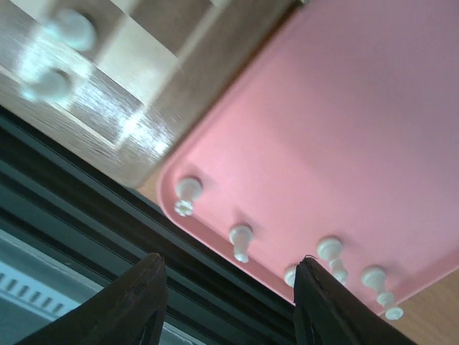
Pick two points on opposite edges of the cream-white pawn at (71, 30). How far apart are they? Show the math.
Actual span ~ 1.6 cm
Edges: (65, 42), (81, 13)
Span in pixels = sqrt((81 - 65)**2 + (42 - 13)**2) = 33 px
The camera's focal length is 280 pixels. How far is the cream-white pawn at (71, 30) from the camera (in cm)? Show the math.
Distance from the camera = focal length * actual span / span in pixels = 280 * 1.6 / 33 = 13.6 cm
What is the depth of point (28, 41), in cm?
13.8
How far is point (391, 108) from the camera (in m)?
0.17
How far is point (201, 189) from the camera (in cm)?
19.7
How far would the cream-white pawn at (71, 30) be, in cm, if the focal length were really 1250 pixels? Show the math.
Distance from the camera = focal length * actual span / span in pixels = 1250 * 1.6 / 33 = 60.6 cm
